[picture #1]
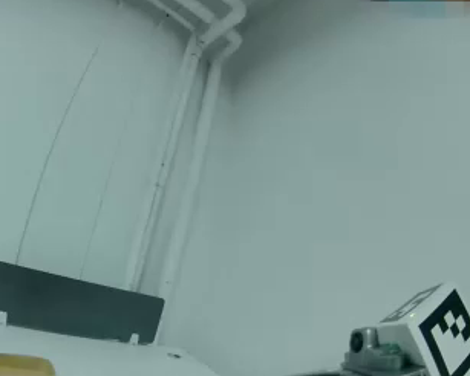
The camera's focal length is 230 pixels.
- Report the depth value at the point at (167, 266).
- About 1105 mm.
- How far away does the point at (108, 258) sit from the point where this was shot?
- About 942 mm.
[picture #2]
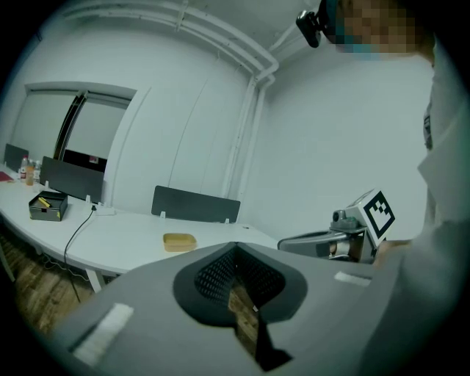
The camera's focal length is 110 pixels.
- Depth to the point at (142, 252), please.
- About 357 mm.
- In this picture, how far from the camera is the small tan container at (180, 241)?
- About 553 mm.
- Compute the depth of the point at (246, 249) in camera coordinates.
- About 92 mm.
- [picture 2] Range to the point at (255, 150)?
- About 1301 mm.
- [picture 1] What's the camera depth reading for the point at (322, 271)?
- About 858 mm.
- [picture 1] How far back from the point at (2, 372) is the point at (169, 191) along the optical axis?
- About 1063 mm.
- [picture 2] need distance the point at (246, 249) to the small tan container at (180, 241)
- About 612 mm.
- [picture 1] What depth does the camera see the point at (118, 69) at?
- About 1250 mm.
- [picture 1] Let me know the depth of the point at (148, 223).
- About 1062 mm.
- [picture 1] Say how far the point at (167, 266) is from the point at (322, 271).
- About 717 mm.
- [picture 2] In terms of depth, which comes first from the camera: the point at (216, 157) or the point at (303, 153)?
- The point at (303, 153).
